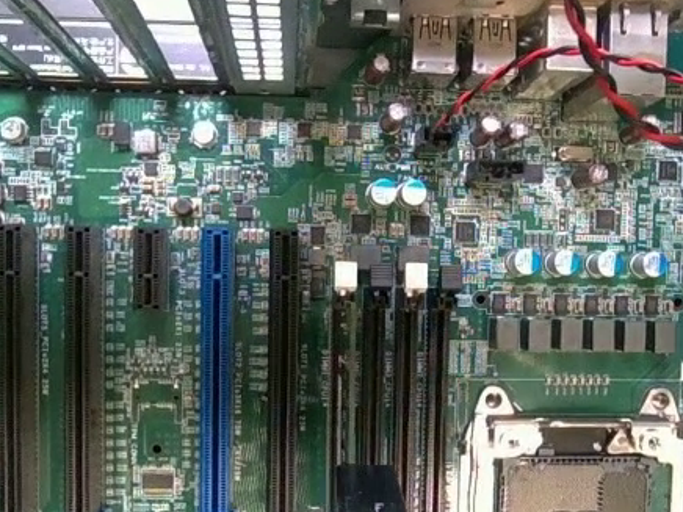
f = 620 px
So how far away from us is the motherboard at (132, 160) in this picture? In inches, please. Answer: approximately 7.6 inches
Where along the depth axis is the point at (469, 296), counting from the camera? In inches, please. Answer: approximately 7.9 inches
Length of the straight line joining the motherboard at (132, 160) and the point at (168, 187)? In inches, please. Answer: approximately 0.5 inches
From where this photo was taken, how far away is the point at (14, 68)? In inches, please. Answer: approximately 7.0 inches
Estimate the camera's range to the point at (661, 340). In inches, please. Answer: approximately 7.8 inches
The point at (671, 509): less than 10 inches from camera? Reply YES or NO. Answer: YES
